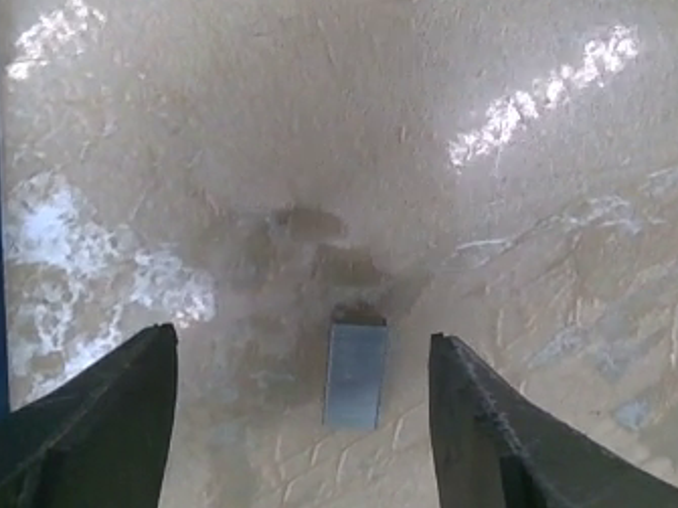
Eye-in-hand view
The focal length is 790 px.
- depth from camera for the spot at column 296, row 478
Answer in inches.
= 7.8
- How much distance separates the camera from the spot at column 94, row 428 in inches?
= 3.7
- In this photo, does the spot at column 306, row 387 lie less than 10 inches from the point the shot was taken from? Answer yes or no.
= yes
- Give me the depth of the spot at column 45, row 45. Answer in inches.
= 6.3
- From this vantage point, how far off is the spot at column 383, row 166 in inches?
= 6.7
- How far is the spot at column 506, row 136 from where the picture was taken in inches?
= 6.6
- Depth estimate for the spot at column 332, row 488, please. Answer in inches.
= 7.8
